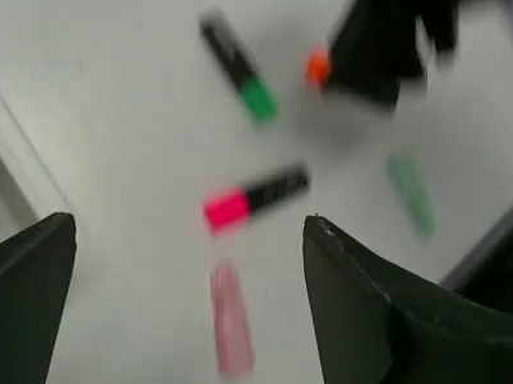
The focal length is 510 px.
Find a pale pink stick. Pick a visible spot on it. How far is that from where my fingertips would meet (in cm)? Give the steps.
Where the fingertips would meet: pixel (186, 226), depth ~ 14.9 cm
Pale pink stick: pixel (233, 339), depth ~ 39.4 cm
Forward = object depth - fingertip depth = 39.4 - 14.9 = 24.5 cm
Right of the fingertips ~ 2.7 cm
Down from the fingertips ~ 11.5 cm
Total distance = sqrt(forward**2 + right**2 + down**2) = sqrt(24.5**2 + 2.7**2 + 11.5**2) = 27.2 cm
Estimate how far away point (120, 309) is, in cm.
37.7
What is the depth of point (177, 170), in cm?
42.2
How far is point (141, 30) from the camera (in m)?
0.439
